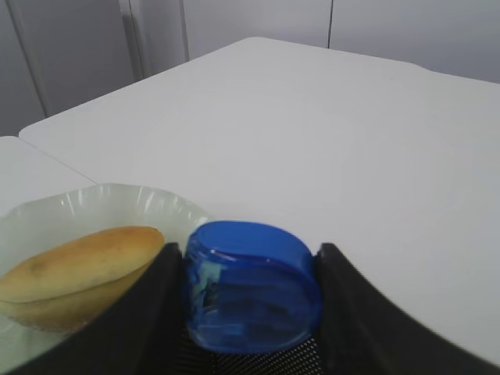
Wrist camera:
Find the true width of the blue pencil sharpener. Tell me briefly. Around 3.6 centimetres across.
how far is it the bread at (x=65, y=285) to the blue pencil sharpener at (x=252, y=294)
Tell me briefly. 21.3 centimetres
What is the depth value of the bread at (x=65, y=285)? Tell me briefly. I'd estimate 26.7 centimetres.
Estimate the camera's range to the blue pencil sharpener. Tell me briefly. 10.3 centimetres or so.
